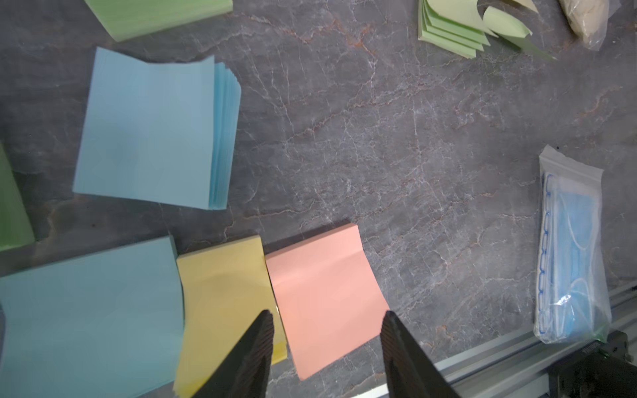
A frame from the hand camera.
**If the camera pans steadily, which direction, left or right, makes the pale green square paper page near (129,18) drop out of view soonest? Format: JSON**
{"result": "right"}

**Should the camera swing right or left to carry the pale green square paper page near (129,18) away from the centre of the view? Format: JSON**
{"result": "right"}

